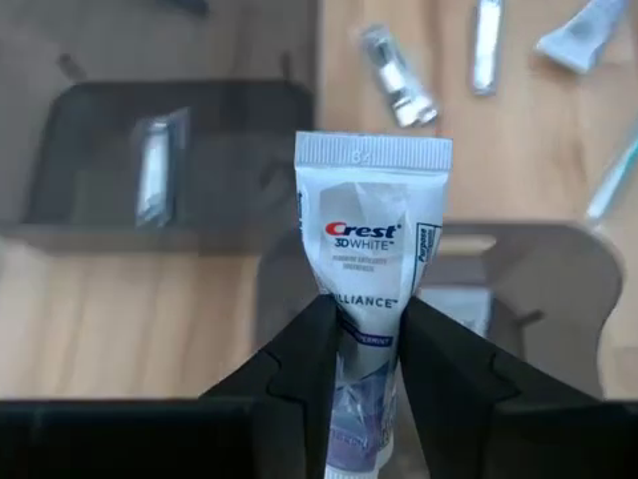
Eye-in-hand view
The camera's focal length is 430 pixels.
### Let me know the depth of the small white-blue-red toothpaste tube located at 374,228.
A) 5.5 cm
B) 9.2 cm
B) 9.2 cm

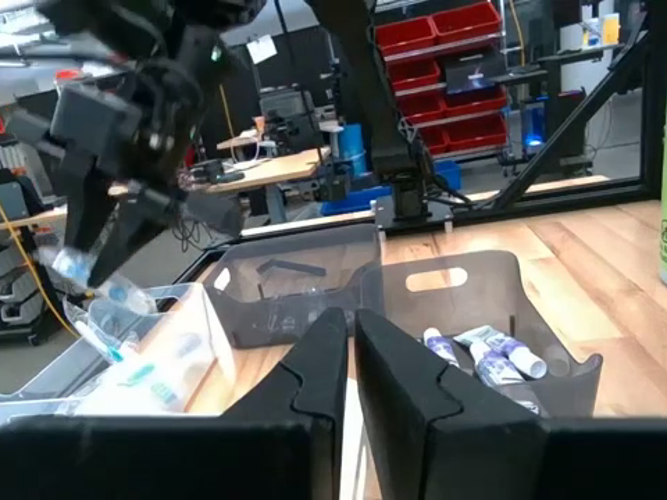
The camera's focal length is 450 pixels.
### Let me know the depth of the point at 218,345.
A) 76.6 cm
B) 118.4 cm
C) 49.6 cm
C) 49.6 cm

